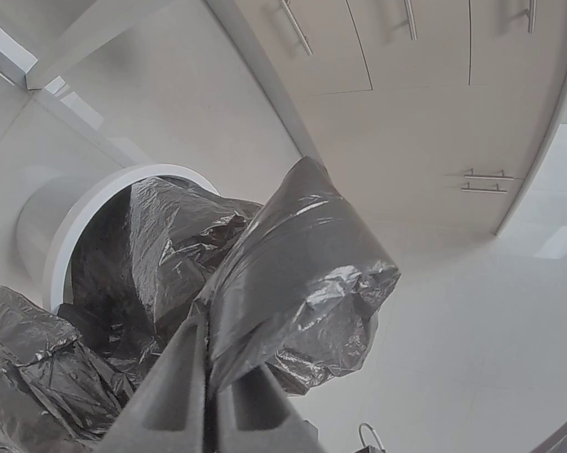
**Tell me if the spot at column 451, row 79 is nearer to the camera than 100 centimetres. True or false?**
true

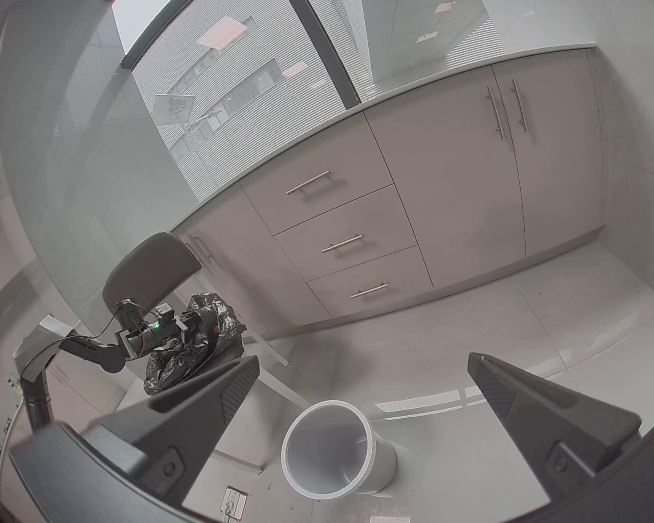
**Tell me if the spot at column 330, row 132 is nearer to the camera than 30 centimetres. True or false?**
false

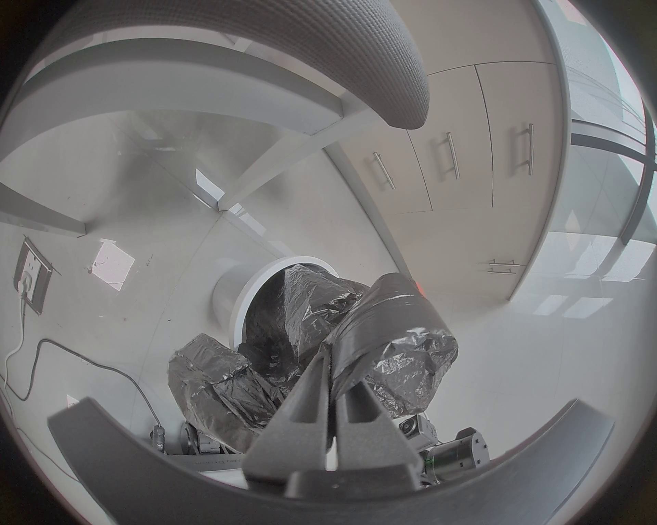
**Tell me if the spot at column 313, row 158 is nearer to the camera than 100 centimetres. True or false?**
true

